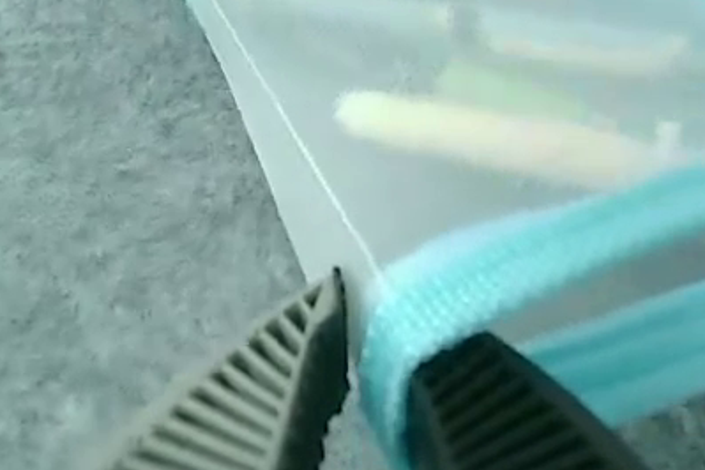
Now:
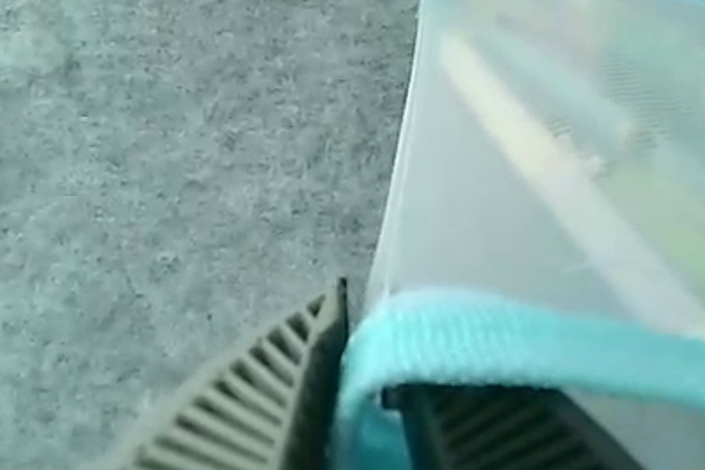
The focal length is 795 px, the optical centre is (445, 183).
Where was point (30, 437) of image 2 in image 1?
out of view
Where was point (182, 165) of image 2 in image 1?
[113, 156]
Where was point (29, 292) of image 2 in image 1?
out of view
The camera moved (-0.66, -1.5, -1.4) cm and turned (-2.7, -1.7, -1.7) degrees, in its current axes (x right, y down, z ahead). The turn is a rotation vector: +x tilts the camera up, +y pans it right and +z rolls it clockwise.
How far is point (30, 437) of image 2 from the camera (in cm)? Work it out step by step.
In image 1: out of view, so can't triangulate
Depth ≈ 20.5 cm
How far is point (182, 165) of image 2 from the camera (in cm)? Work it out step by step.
In image 1: (113, 156)
Lens distortion: small
Without the rotation = (113, 156) rotated by (2.7, 1.7, 1.7) degrees = (141, 110)
Parallax in y = 110 - 165 = -55 px
Pixels from centre = 110 - 183 = -73 px
Depth = (focal length · move down - pixels from centre · move ahead) / parallax = (795 · (-1.5) - (-73) · (-1.4)) / (-55) = (-1192.5 - 102.2) / (-55) = -1294.7 / (-55) = 23.5 cm
